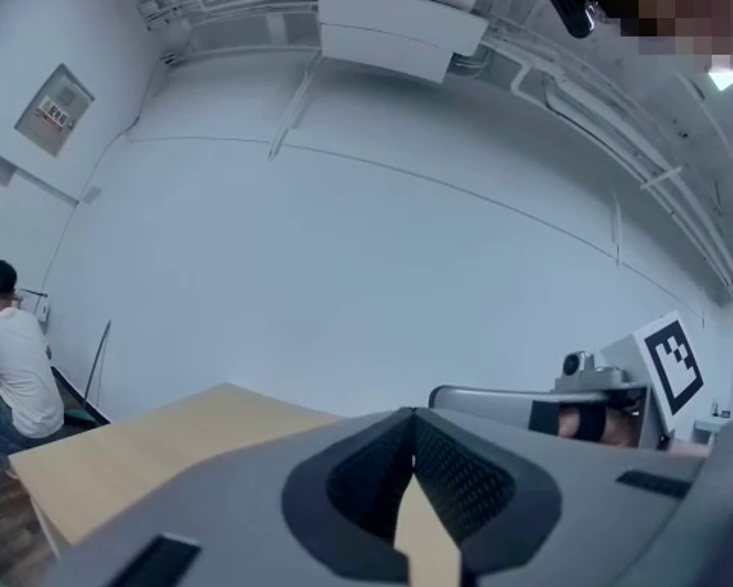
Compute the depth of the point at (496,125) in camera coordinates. 1.27 m
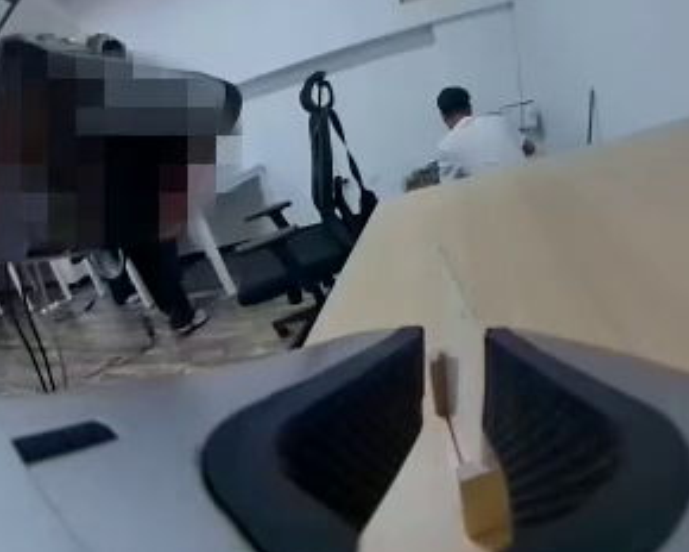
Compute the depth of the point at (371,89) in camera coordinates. 2.55 m
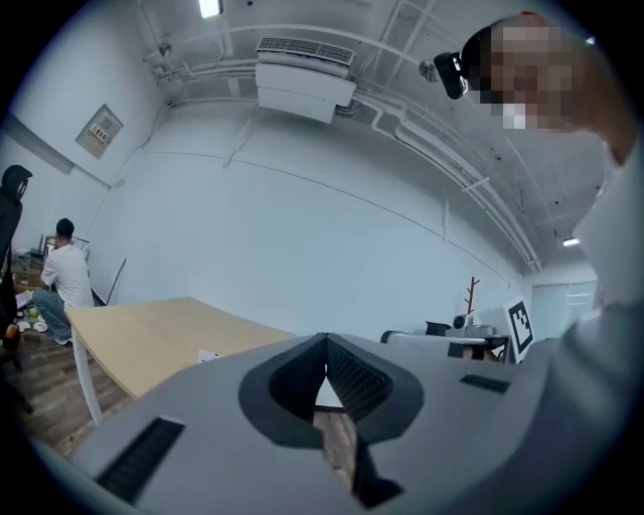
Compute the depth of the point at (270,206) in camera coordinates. 1.25 m
